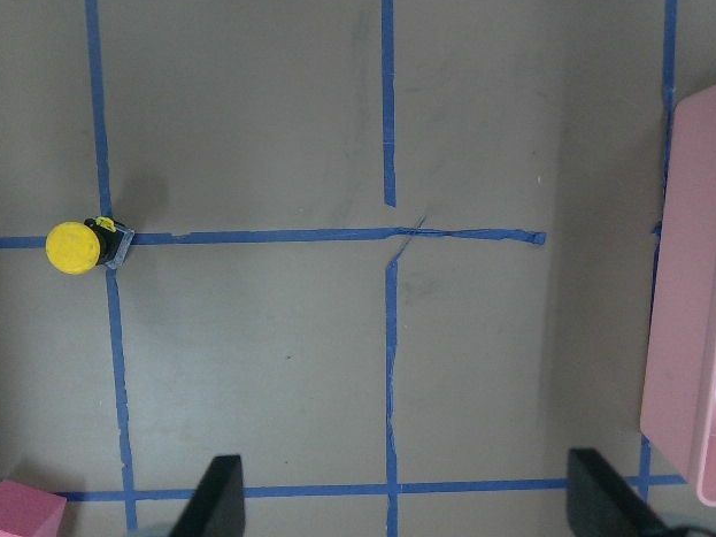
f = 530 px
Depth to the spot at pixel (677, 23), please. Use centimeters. around 44.0 centimeters
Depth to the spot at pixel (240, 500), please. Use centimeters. around 14.5 centimeters
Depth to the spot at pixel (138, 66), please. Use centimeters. around 44.1 centimeters
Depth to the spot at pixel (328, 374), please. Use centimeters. around 47.7 centimeters
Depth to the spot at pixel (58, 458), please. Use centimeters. around 48.5 centimeters
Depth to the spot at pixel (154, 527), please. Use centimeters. around 49.4 centimeters
